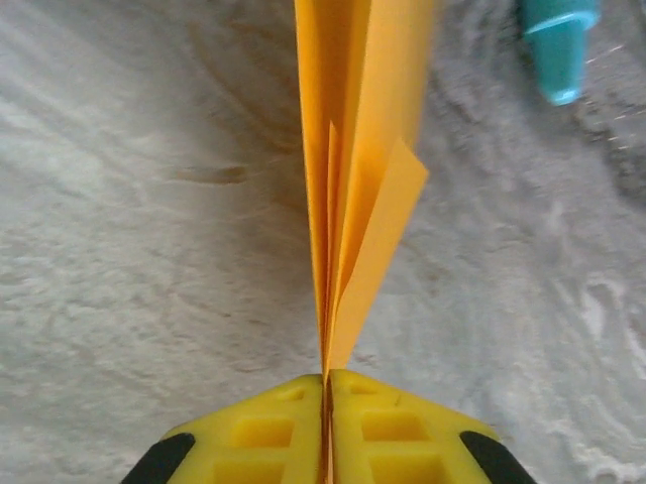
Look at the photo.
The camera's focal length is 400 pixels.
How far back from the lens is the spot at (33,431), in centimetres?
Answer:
10.5 cm.
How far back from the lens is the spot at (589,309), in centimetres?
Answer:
23.8 cm.
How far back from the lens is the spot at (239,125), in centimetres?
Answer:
13.5 cm.
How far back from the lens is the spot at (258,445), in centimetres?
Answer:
7.3 cm.
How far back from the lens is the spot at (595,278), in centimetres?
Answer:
24.2 cm.
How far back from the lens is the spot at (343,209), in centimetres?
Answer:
8.4 cm.
